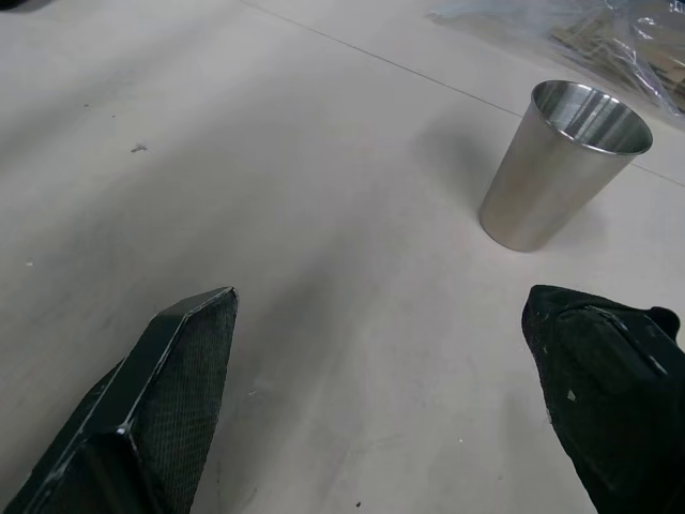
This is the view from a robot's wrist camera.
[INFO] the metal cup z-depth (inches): 8.2
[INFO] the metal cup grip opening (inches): 2.0
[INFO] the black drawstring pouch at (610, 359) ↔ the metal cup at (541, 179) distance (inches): 6.3
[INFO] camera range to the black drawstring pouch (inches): 2.7
